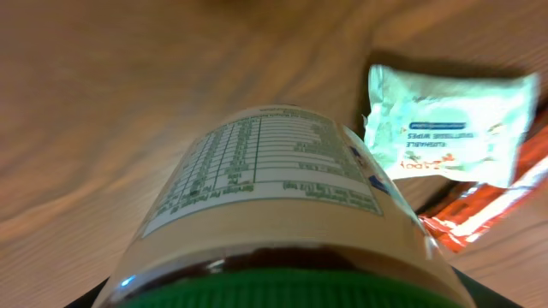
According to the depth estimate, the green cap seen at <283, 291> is 0.048 meters from the camera.
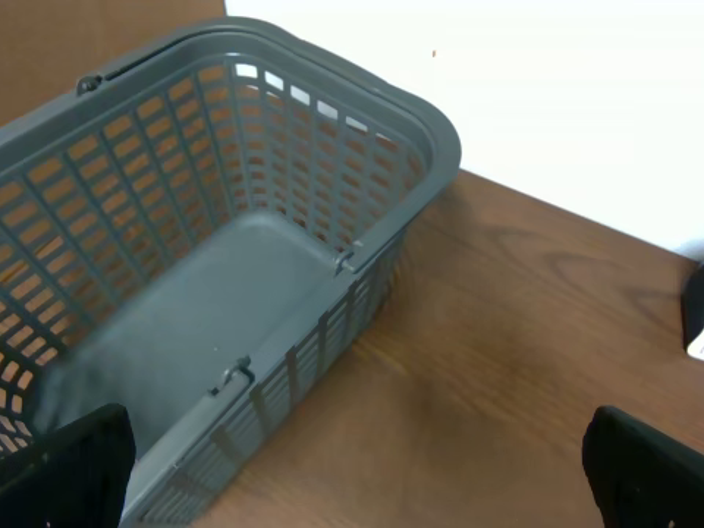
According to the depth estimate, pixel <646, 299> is 0.624 meters from the camera.
